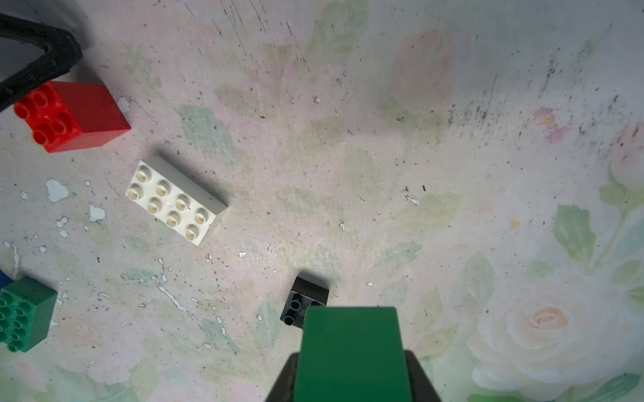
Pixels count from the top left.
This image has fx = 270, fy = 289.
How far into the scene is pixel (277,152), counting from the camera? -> about 21.2 cm
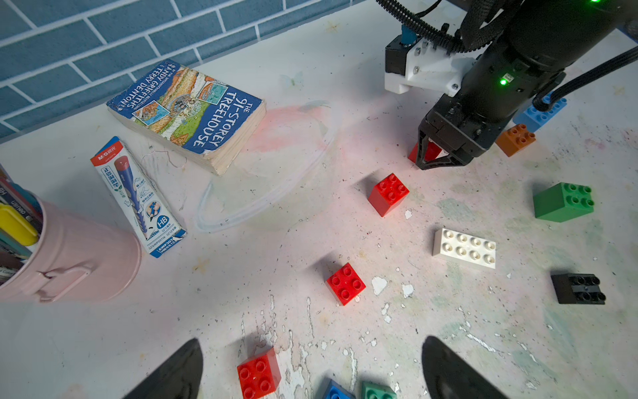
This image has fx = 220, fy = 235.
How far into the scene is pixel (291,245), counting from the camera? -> about 29.7 cm
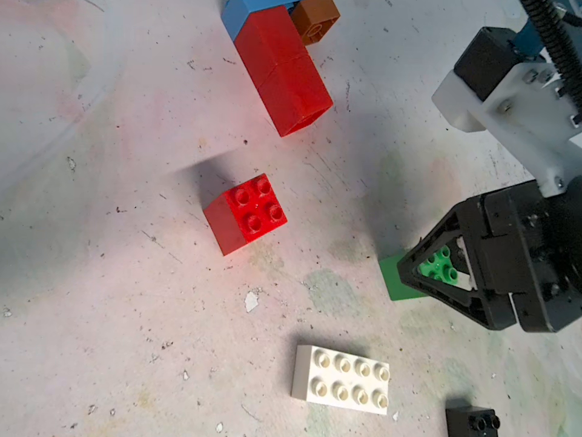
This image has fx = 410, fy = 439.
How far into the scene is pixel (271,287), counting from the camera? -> about 27.4 cm
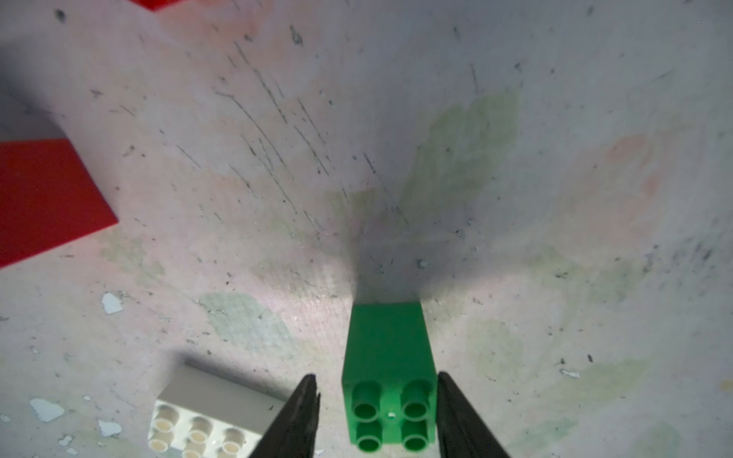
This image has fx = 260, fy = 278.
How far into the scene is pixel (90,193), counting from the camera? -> about 10.0 cm
